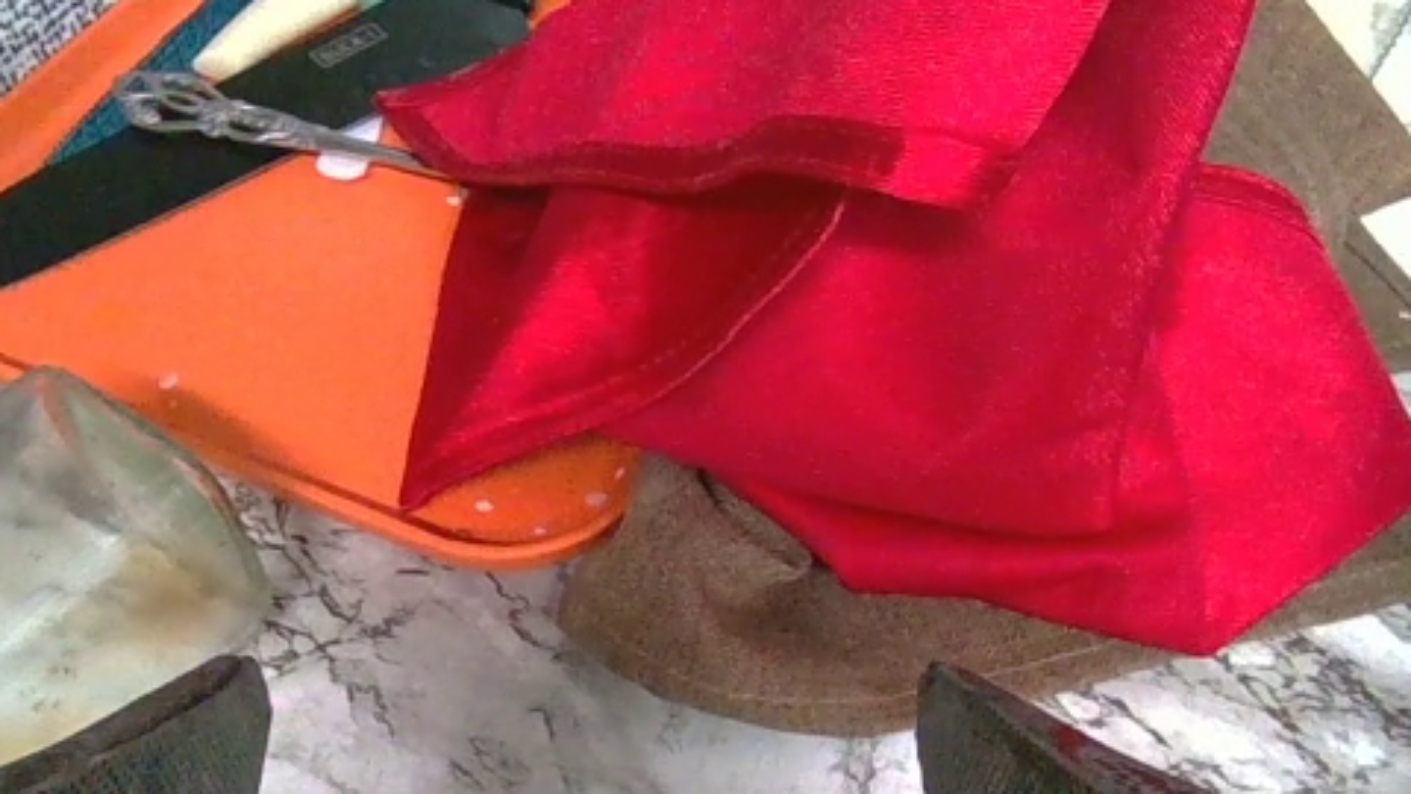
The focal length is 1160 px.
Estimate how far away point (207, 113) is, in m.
0.323
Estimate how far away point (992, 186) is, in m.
0.147
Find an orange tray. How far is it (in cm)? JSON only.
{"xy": [218, 277], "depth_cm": 29.5}
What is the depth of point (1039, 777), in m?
0.105
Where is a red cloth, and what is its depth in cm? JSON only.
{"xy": [983, 277], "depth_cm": 18.1}
